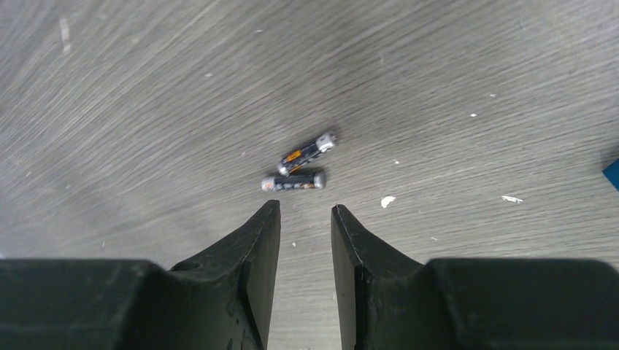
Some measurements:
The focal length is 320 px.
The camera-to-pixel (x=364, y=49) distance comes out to 153mm.
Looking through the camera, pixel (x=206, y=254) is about 87mm away.
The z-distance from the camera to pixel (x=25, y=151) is 303mm.
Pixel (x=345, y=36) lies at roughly 153mm from the camera.
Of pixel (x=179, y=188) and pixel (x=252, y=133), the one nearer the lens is pixel (x=252, y=133).
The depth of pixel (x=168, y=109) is 214mm.
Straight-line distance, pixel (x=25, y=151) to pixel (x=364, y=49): 341mm.
